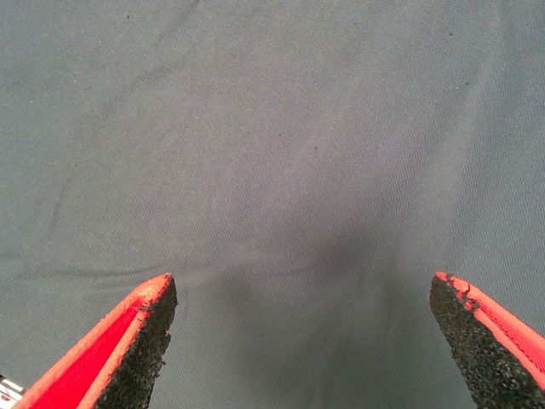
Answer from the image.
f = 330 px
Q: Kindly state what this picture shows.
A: The picture shows two red gripper fingers with worn black padding, open above a bare grey cloth surface.
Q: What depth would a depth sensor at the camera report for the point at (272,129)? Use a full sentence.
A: From the lens, the point at (272,129) is about 152 millimeters away.
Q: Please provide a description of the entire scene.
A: The photo shows a grey, slightly wrinkled fabric surface with a few small dark specks scattered across it. Two red gripper fingers with rough, black inner pads enter from the lower left and lower right corners. Nothing is held between the fingers, and a soft shadow falls on the cloth between them.
